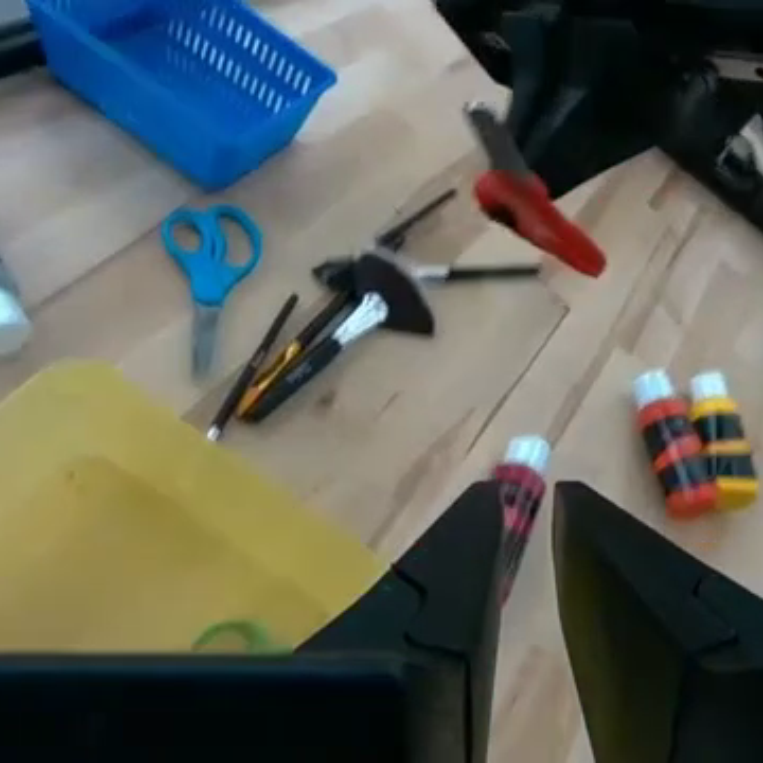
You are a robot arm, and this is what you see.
If the hand keeps moving straight where it points, how far until the fingertips are level with the yellow tray located at (83,533)? A rough figure will do. Spell it out.
Answer: Seventeen centimetres
How far laterally do the gripper fingers have to travel to be aligned with the yellow tray located at (83,533)? A rough figure will do. Spell it out.
Answer: Eighteen centimetres to the left
In the image seen by the wrist camera, must the arm shift upward or downward to aim at the red scissors located at (511,191)?
Answer: Up
